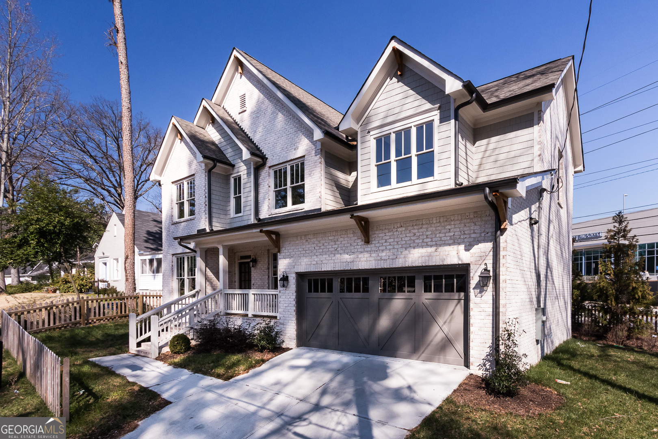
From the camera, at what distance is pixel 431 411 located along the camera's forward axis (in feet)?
20.7

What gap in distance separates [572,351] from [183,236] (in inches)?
541

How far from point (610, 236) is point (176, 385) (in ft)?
48.6

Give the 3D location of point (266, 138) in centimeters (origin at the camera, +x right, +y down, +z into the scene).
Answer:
(-248, -322, 1450)

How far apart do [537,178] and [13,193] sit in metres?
36.2

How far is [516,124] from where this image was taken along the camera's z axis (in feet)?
31.6

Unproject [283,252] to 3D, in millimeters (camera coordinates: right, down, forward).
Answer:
(-1469, 1061, 11883)

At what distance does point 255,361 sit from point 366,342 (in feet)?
9.96

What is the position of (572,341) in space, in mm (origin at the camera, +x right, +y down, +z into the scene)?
(8302, 4154, 12469)

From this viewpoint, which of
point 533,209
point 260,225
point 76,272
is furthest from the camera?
point 76,272

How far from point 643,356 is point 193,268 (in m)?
15.6

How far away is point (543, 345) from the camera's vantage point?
988 centimetres

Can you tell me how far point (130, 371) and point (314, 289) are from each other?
5.37m

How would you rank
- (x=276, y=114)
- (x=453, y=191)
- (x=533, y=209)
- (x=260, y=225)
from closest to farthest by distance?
(x=453, y=191) → (x=533, y=209) → (x=260, y=225) → (x=276, y=114)

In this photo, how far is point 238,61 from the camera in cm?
1578

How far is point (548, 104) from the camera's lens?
394 inches

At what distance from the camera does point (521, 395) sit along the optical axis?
267 inches

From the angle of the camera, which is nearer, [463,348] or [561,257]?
[463,348]

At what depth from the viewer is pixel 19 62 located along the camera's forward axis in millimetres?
26234

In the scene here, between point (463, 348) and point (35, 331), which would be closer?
point (463, 348)

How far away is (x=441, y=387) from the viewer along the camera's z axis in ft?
23.6

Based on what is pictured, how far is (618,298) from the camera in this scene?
1263 cm
